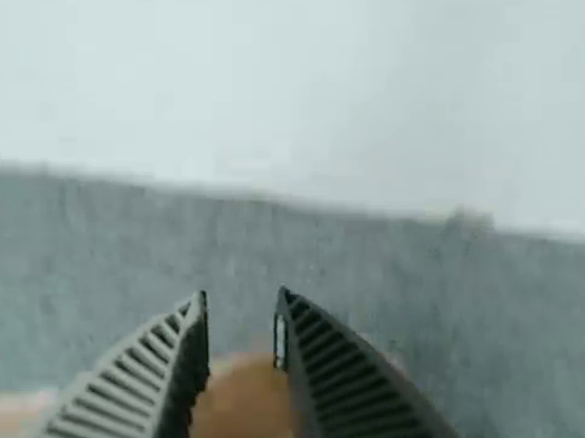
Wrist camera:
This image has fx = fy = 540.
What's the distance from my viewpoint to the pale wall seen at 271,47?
About 12.5 in.
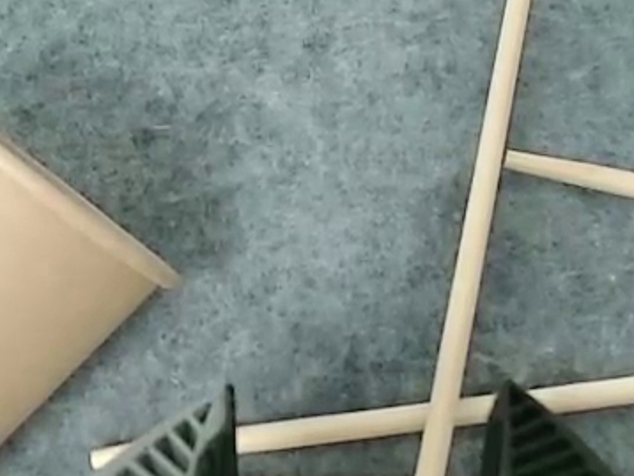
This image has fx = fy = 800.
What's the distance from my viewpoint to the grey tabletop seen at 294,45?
About 7.9 in.
